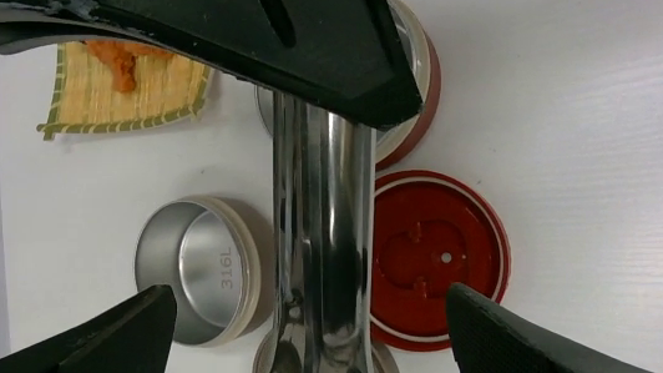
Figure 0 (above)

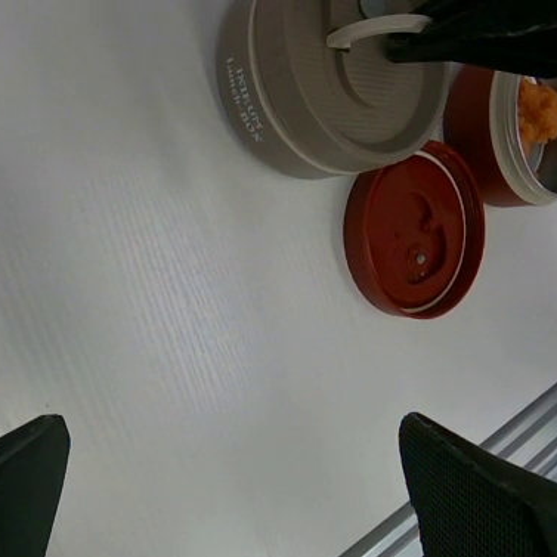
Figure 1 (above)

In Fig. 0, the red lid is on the right.
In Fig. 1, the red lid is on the right.
